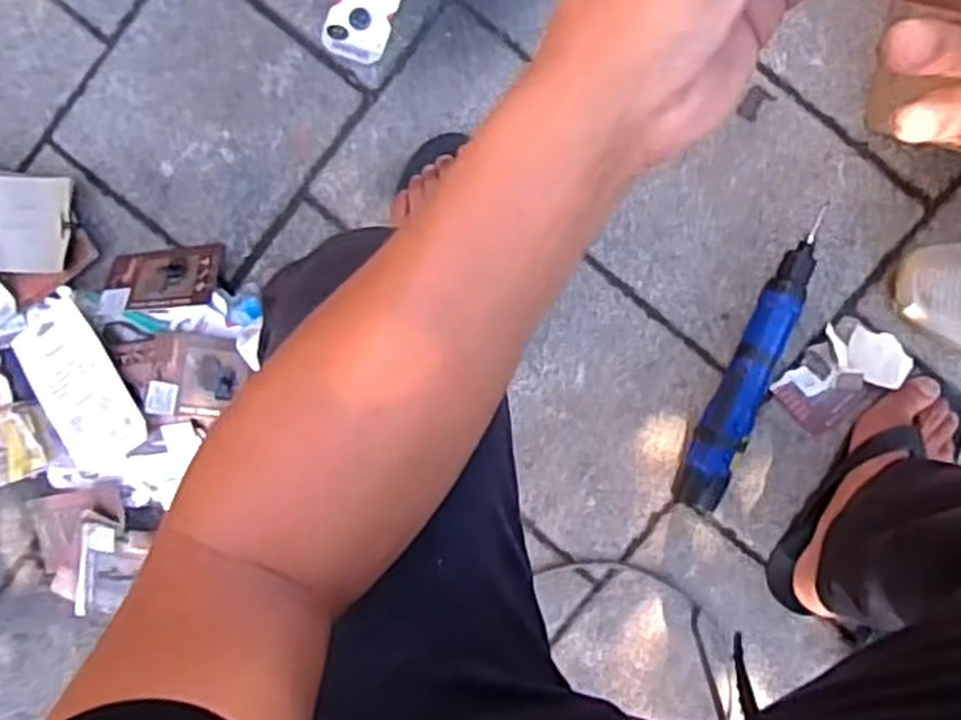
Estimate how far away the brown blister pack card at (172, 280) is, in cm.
90.5
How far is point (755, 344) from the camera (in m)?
0.836
